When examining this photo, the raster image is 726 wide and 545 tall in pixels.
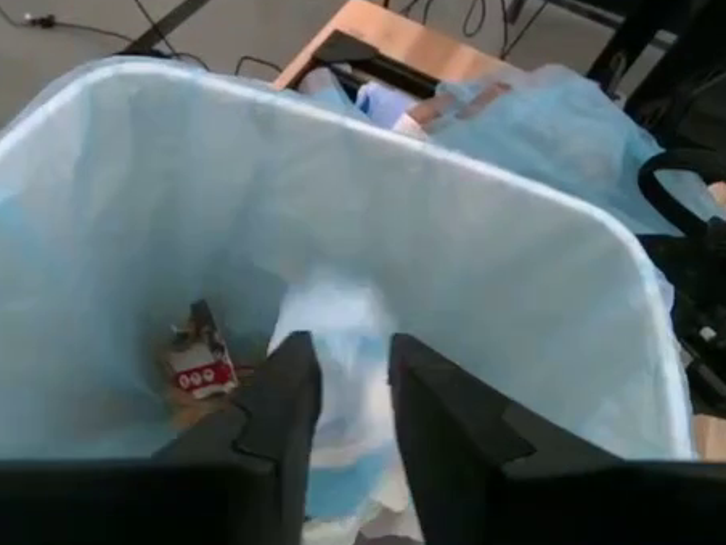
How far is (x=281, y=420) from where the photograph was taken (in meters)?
0.067

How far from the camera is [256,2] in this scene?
1.972 metres

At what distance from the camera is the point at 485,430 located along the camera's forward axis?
68mm

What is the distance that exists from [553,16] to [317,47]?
199.4 cm

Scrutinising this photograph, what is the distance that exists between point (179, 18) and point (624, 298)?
205.2 centimetres

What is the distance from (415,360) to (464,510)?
27 mm

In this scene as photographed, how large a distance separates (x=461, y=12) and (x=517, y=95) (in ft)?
6.185

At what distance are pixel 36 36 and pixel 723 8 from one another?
1942mm

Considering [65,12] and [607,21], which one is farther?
[607,21]

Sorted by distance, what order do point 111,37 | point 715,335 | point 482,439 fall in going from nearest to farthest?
1. point 482,439
2. point 715,335
3. point 111,37

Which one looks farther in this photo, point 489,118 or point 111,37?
point 111,37

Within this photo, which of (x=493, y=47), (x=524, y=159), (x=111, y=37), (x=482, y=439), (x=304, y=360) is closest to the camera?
(x=482, y=439)

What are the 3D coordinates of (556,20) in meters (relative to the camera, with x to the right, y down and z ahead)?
(0.786, -1.035, 2.208)

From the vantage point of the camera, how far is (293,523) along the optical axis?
0.237 feet

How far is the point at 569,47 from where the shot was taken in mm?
2133

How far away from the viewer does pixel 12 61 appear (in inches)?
63.65

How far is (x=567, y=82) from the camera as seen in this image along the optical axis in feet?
1.614

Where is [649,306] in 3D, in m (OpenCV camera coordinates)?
(0.104, 0.012, 0.202)

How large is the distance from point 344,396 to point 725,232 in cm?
27.2

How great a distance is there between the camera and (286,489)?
6.3cm

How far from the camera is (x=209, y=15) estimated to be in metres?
1.890

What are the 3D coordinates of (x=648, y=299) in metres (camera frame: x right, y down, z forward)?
(0.104, 0.010, 0.203)

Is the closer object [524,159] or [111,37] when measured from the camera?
[524,159]
